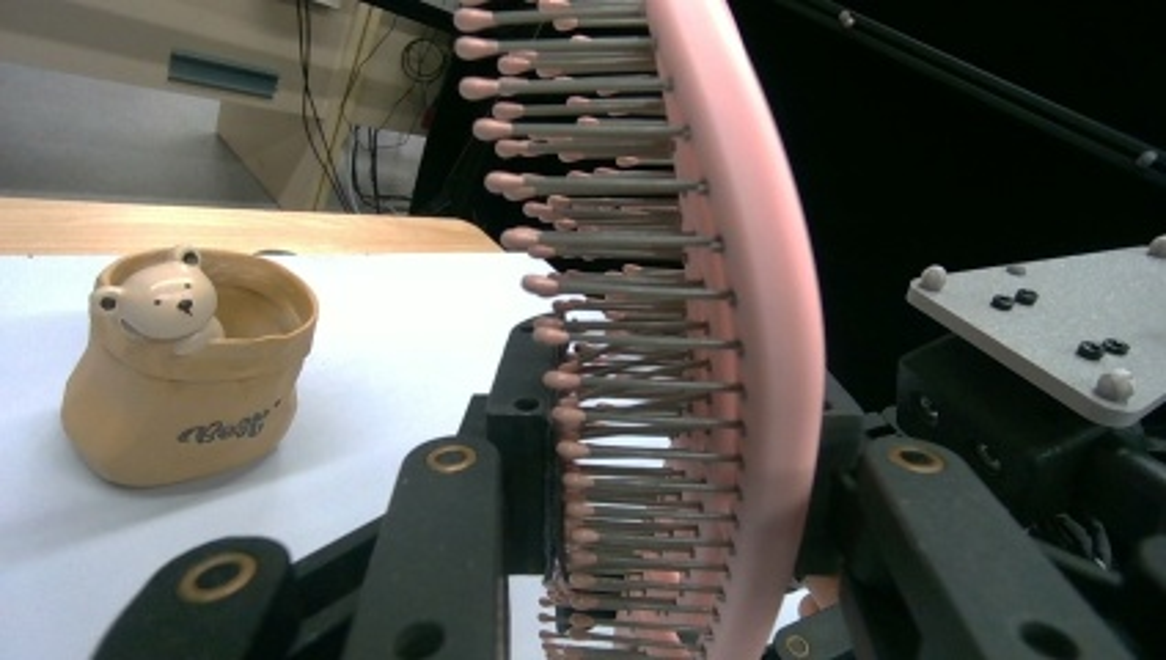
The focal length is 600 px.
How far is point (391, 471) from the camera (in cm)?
30.9
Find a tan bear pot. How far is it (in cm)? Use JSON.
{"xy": [177, 413], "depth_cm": 22.7}
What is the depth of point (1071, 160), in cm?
76.4
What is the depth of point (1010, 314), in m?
0.133
